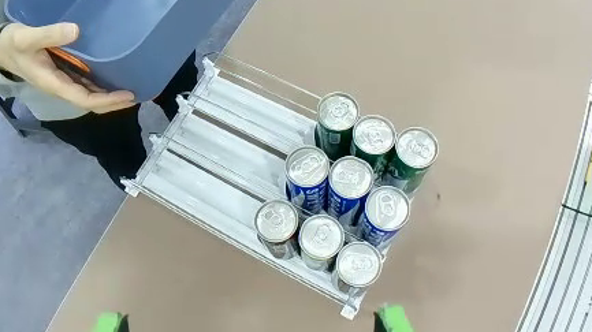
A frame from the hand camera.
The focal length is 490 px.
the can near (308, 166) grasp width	4.6 centimeters
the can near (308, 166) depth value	56.6 centimeters
